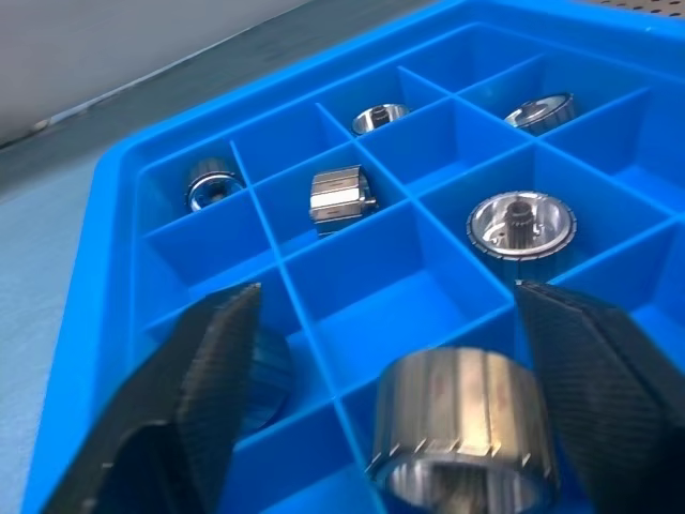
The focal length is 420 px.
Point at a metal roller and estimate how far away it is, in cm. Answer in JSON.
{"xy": [462, 443], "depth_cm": 7.4}
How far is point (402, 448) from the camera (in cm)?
7.9
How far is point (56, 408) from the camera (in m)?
0.103
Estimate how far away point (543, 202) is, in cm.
14.3
